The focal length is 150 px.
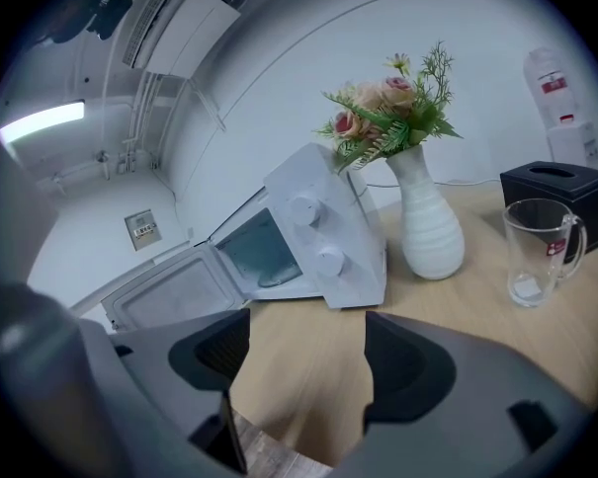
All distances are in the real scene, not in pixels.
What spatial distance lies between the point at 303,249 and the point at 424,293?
0.200 meters

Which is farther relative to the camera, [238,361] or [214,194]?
[214,194]

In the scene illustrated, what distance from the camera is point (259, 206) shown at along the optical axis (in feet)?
0.915

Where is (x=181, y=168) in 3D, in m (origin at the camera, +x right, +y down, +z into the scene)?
(-1.804, -1.080, 1.840)

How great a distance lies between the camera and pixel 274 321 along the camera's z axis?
32.0 centimetres

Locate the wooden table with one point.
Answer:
(450,323)

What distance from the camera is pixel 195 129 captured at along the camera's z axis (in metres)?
1.430

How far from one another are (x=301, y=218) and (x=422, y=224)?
0.555 feet

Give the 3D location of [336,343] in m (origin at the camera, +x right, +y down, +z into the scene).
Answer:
(0.055, 0.155, 0.191)

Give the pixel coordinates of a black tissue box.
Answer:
(555, 190)

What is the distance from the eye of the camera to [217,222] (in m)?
1.783

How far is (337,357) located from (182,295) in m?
0.417

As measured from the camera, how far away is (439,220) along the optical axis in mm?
157

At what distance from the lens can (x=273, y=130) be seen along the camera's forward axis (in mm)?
1009

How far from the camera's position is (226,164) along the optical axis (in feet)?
4.475

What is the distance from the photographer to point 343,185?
0.588 feet

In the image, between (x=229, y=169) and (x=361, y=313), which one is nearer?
(x=361, y=313)

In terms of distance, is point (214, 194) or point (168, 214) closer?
point (214, 194)
